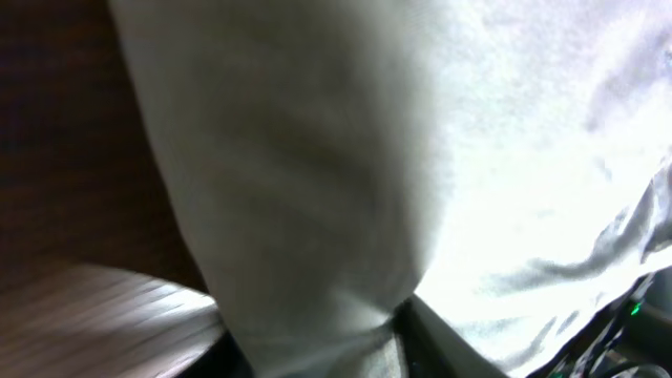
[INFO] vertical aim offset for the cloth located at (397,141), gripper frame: 4.2 cm up
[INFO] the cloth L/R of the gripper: right
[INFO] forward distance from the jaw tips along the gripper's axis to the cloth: 2.1 cm
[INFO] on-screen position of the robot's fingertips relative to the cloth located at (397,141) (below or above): below
